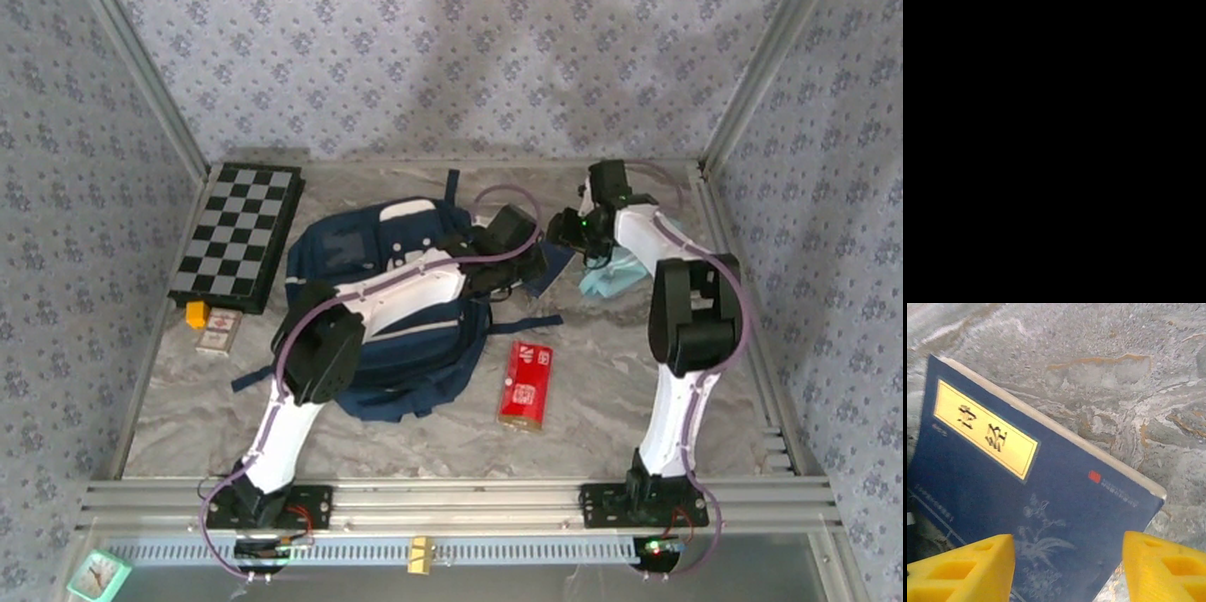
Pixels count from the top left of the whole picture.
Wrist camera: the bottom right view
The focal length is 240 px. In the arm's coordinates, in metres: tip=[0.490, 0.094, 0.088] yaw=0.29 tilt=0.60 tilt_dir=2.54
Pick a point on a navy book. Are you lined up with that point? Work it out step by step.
Navy book: at (1027, 502)
Where the gripper would land, going straight down: (1103, 515)
Error right in the image ≈ -0.052 m
Error up in the image ≈ 0.004 m
Image right, in the arm's axes = (cos(yaw), sin(yaw)) = (cos(0.29), sin(0.29)) = (0.958, 0.286)
Image up, in the arm's axes = (-sin(yaw), cos(yaw)) = (-0.286, 0.958)
Move = error right × image right + error up × image up = -0.052 × (0.958, 0.286) + 0.004 × (-0.286, 0.958) = (-0.051, -0.011) m
Target = tip + move = (0.490, 0.094) + (-0.051, -0.011) = (0.439, 0.083) m
Distance to move = √((-0.051)² + (-0.011)²) = 0.052 m
Lined up (within 0.02 m)? 0.052 ≥ 0.02, so no
